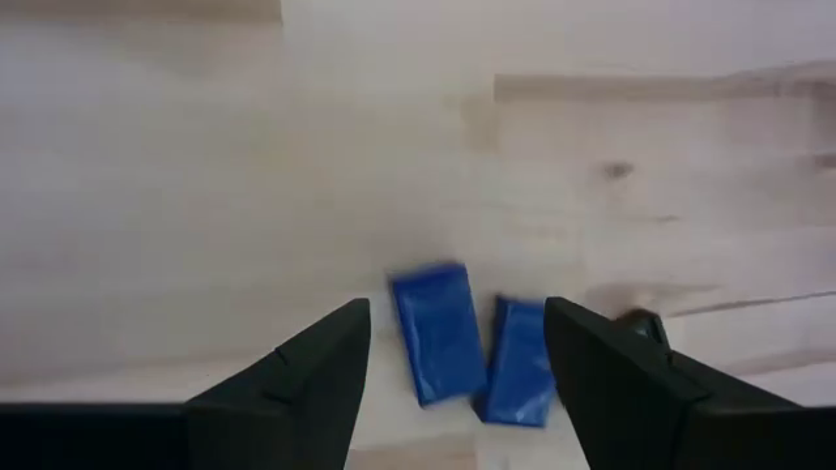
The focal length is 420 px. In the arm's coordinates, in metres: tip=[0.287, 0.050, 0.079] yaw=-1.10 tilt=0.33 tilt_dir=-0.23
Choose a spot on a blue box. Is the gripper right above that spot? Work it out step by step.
Blue box: pixel (431, 291)
Spot straight below the gripper: (401, 260)
Offset right in the image ≈ 0.011 m
Offset up in the image ≈ -0.011 m
Image right, in the arm's axes = (cos(yaw), sin(yaw)) = (cos(-1.10), sin(-1.10)) = (0.454, -0.891)
Image up, in the arm's axes = (-sin(yaw), cos(yaw)) = (0.891, 0.454)
Move = offset right * image right + offset up * image up = 0.011 * (0.454, -0.891) + (-0.011) * (0.891, 0.454) = (-0.005, -0.015) m
Goal = tip + move = (0.287, 0.050) + (-0.005, -0.015) = (0.282, 0.035) m
Distance to move = sqrt((-0.005)^2 + (-0.015)^2) = 0.016 m
Lined up (within 0.02 m)? 0.016 < 0.02, so yes
